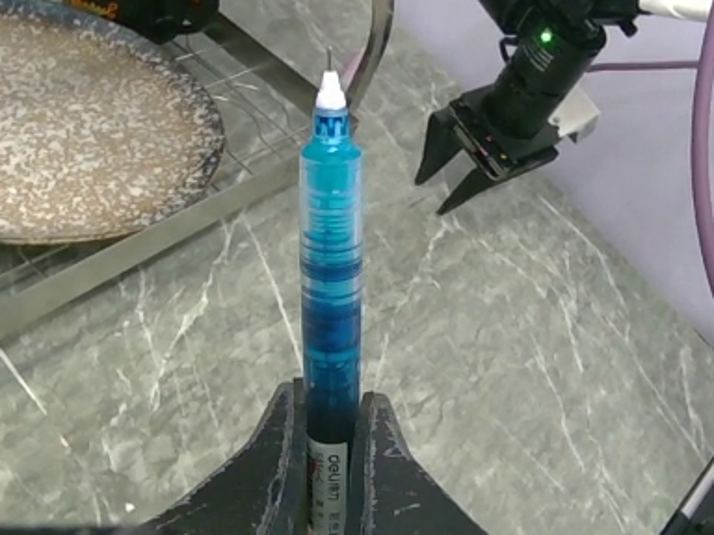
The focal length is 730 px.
Quick one: the spot at pixel (445, 398) or the spot at pixel (80, 192), which is farther out from the camera?
[A] the spot at pixel (445, 398)
[B] the spot at pixel (80, 192)
[A] the spot at pixel (445, 398)
Between the spot at pixel (651, 366) and the spot at pixel (588, 467), which is further from where the shot was taken?
[A] the spot at pixel (651, 366)
[B] the spot at pixel (588, 467)
[A] the spot at pixel (651, 366)
For this image, determine the depth of the spot at pixel (41, 433).
[A] 42.7 cm
[B] 79.9 cm
[A] 42.7 cm
